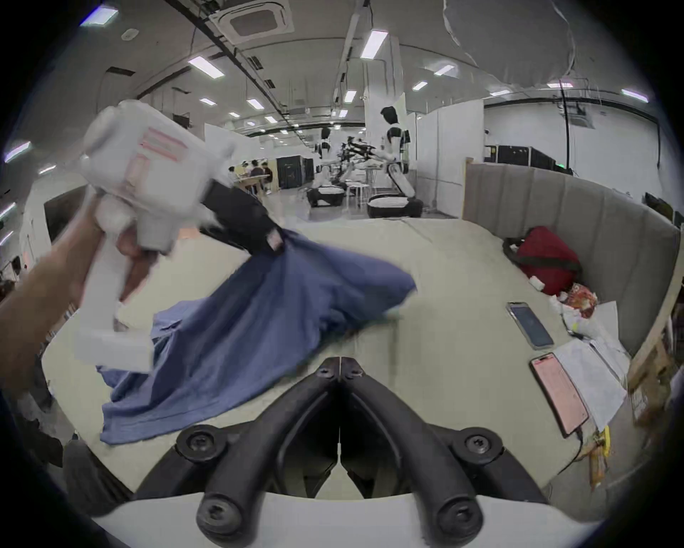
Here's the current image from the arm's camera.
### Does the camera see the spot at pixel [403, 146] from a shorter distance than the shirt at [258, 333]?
no

